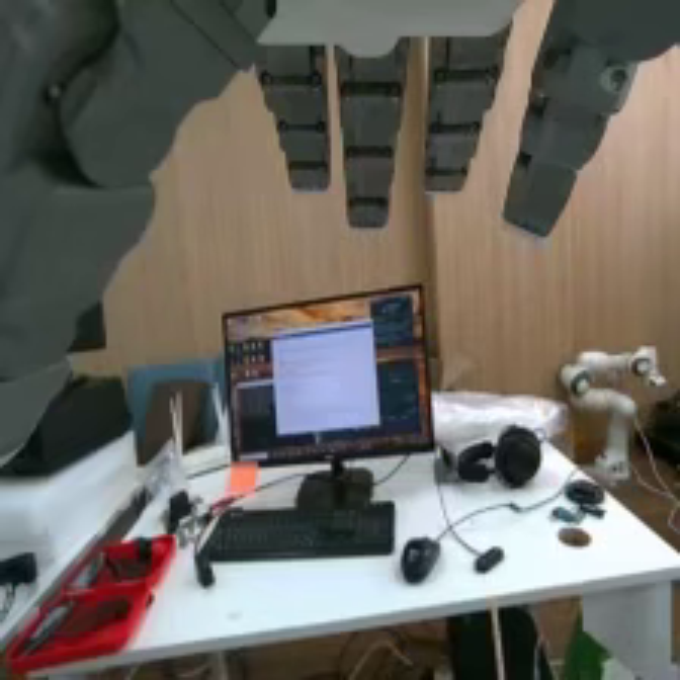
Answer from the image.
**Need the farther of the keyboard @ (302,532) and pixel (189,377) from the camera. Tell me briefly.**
Pixel (189,377), by depth.

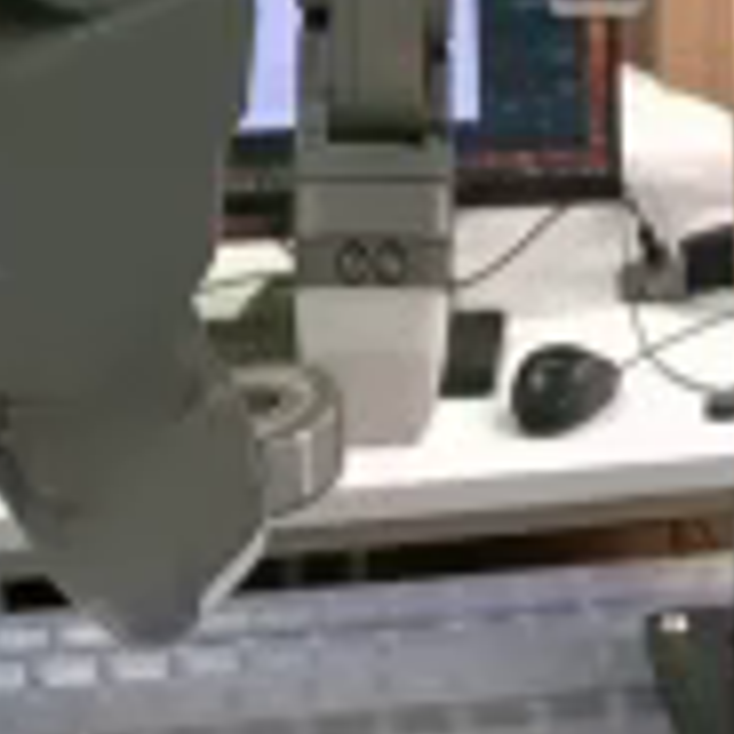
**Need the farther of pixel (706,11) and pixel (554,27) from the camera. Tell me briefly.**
Pixel (706,11), by depth.

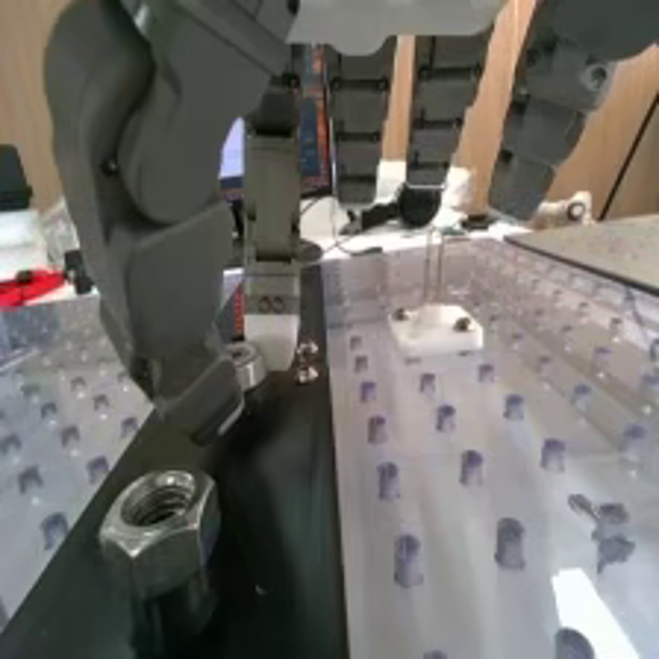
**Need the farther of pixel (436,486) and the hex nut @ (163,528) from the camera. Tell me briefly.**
Pixel (436,486), by depth.

